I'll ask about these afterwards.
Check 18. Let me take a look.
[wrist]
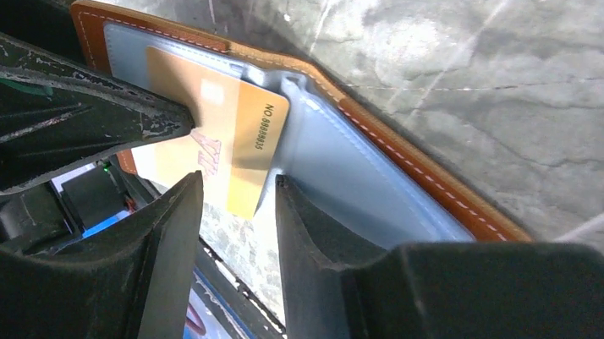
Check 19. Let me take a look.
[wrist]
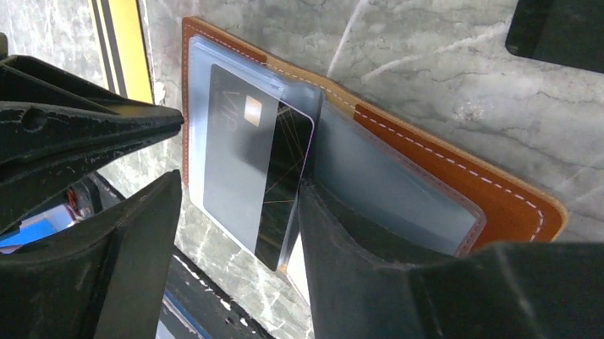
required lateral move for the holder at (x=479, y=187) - right
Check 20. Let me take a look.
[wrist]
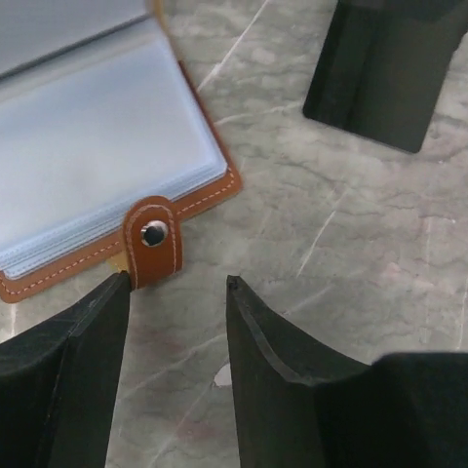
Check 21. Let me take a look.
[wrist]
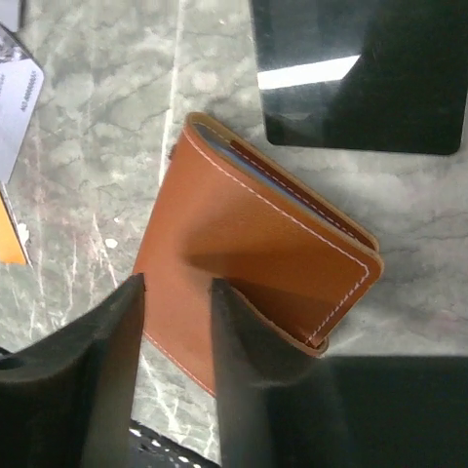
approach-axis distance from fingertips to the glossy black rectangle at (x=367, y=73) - 19 millimeters
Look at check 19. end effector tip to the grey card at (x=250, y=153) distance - 13 millimeters
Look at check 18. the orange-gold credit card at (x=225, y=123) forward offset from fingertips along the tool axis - 7 millimeters
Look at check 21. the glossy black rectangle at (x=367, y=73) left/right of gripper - right
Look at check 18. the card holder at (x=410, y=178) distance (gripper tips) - 71 millimeters
